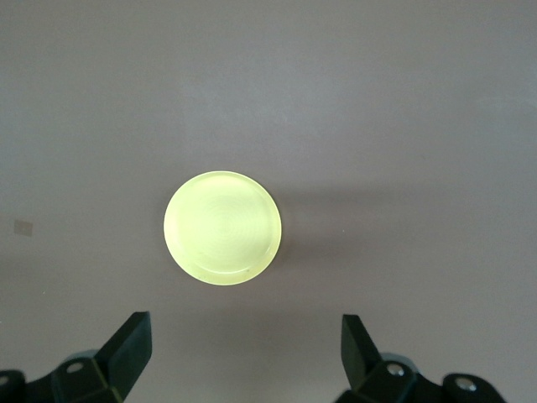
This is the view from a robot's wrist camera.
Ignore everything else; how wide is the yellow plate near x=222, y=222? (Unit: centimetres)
18.5 cm
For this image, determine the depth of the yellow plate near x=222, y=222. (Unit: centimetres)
52.3 cm
